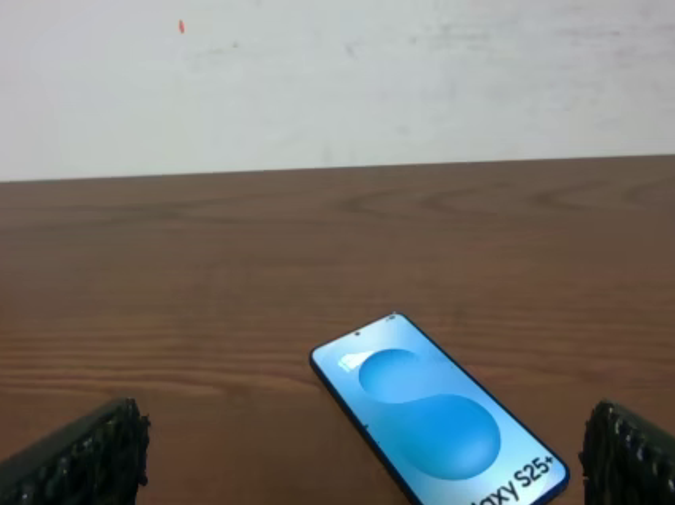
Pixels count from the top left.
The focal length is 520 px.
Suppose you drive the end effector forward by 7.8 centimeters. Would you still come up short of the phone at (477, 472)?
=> yes
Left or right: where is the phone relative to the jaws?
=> right
